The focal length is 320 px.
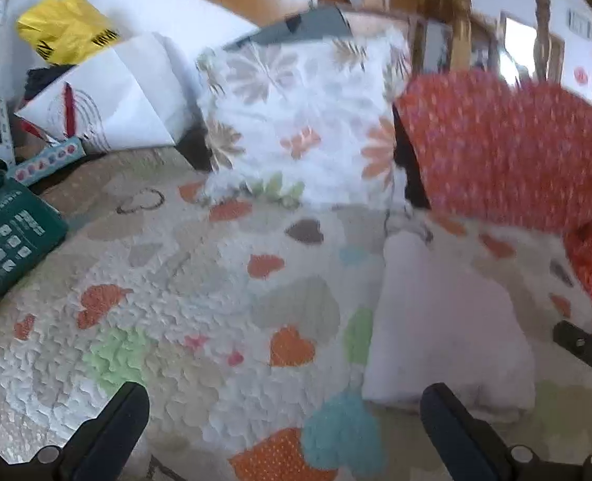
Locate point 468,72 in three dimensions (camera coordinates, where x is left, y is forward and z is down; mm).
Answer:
(-362, 546, -371)

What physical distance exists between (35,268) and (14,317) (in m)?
0.12

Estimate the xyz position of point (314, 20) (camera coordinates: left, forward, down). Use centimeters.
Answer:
(-4.9, 65.0, -54.3)

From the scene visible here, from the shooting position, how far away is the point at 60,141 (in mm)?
630

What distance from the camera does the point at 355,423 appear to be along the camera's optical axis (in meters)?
0.27

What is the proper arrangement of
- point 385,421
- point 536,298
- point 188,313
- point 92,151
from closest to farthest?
1. point 385,421
2. point 188,313
3. point 536,298
4. point 92,151

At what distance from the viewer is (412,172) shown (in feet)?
2.25

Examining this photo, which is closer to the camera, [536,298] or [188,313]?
[188,313]

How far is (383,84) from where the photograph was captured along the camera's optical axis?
0.57 m

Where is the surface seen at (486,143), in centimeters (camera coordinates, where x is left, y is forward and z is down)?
(-41.8, 60.3, -23.0)

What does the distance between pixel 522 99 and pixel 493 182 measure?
21.6 cm

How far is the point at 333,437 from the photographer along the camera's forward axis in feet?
0.83

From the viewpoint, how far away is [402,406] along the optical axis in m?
0.27

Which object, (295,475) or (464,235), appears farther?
(464,235)

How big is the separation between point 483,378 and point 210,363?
29.1 centimetres

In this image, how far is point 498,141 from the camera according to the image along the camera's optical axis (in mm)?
589

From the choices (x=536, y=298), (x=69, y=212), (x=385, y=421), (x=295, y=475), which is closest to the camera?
(x=295, y=475)

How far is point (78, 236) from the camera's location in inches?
19.84

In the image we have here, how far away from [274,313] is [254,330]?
0.04 meters

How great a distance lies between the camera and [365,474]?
0.723ft

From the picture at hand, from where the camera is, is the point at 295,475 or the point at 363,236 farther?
the point at 363,236

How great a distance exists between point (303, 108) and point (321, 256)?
31.1 centimetres

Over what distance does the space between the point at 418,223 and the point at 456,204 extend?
0.560 ft
